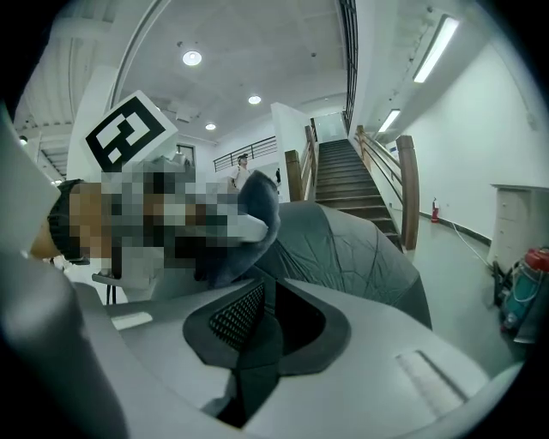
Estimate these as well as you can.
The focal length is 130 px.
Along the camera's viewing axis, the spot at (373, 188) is 77 in out.
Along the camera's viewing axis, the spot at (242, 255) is 6 in out.
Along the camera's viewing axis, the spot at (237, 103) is 187 in out.
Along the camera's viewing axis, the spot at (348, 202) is 77 in out.
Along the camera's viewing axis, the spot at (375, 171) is 102 in out.
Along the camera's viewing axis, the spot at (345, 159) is 121 in out.
